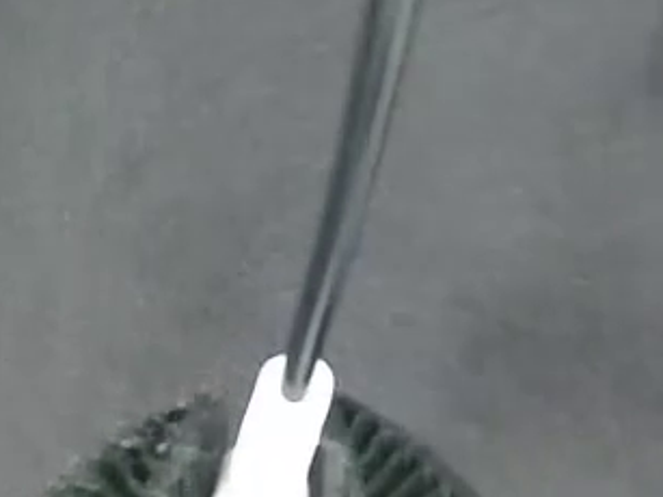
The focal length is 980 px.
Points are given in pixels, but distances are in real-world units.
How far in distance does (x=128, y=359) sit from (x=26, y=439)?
33mm

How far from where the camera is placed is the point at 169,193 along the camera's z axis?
0.562ft

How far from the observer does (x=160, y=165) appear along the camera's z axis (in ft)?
0.553

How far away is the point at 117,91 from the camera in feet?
0.533

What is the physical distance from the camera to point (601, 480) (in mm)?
197

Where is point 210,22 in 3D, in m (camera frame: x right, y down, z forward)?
(-0.019, -0.035, 0.155)

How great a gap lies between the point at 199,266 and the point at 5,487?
0.075m

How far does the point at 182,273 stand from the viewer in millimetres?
180

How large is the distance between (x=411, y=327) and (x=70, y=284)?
6.4cm

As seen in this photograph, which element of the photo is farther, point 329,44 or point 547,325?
point 547,325

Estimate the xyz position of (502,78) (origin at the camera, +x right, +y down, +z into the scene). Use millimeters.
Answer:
(27, -27, 156)

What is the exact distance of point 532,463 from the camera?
196 mm

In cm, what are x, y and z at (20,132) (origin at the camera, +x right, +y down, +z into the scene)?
(-5.3, -2.0, 16.8)

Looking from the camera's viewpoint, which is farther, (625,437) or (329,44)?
(625,437)

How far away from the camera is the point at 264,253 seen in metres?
0.176

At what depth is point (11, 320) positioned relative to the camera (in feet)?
0.618

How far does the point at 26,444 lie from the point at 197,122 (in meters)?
0.085

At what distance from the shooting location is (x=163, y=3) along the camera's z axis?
0.154 meters

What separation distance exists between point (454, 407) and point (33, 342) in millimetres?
83

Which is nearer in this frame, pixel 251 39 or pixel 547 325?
pixel 251 39

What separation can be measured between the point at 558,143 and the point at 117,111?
7.3cm
